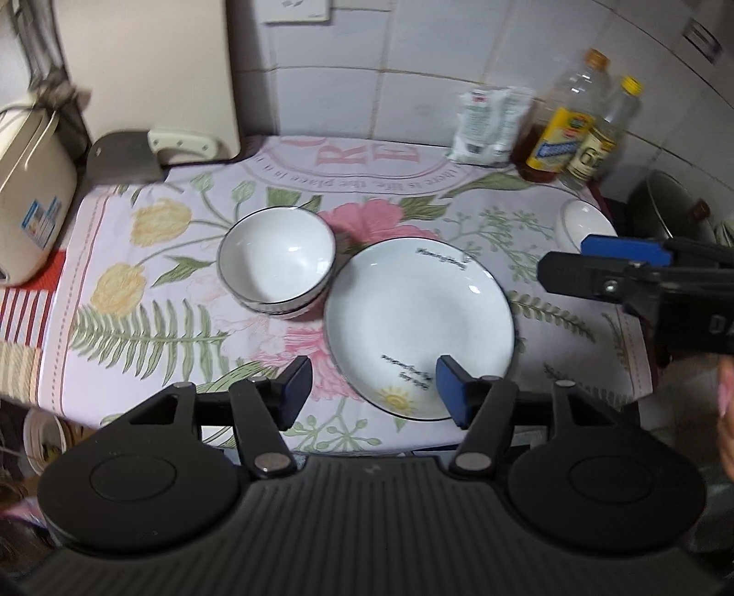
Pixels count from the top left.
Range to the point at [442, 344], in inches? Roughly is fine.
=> 15 inches
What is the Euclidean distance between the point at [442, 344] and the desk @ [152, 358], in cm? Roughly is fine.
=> 34 centimeters
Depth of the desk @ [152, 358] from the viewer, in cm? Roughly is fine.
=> 34 centimeters
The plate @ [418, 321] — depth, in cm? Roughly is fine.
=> 38 centimeters
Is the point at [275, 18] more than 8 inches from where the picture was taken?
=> yes
